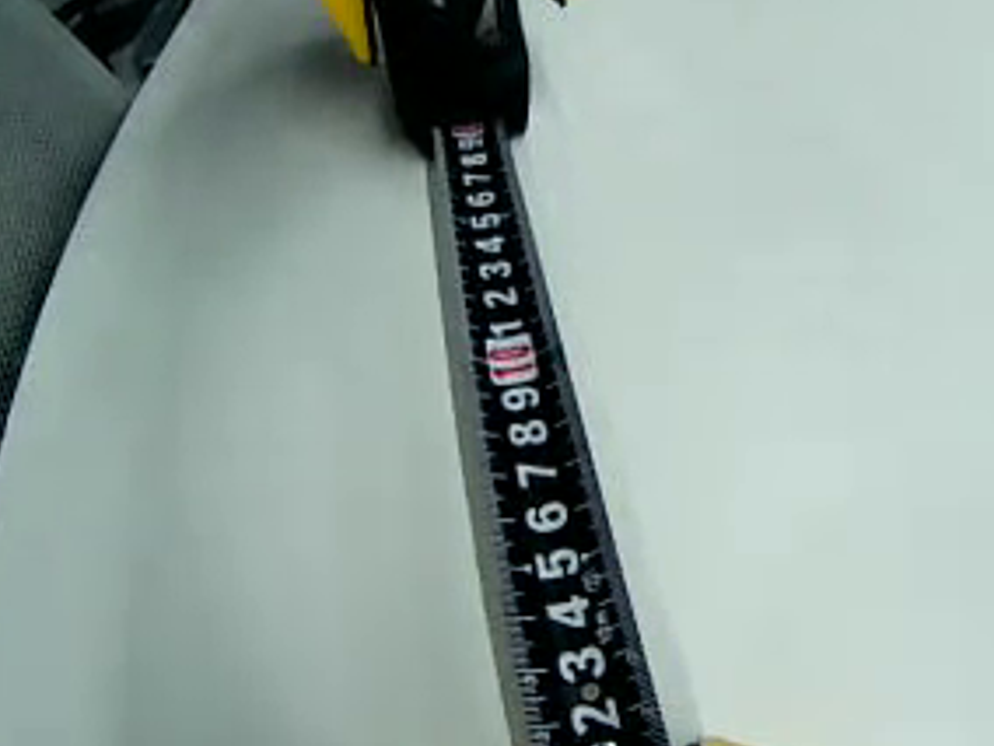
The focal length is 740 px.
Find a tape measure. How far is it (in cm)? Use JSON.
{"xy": [572, 656], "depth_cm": 12.7}
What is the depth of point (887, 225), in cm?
20.0
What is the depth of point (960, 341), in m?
0.17
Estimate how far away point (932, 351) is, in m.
0.17
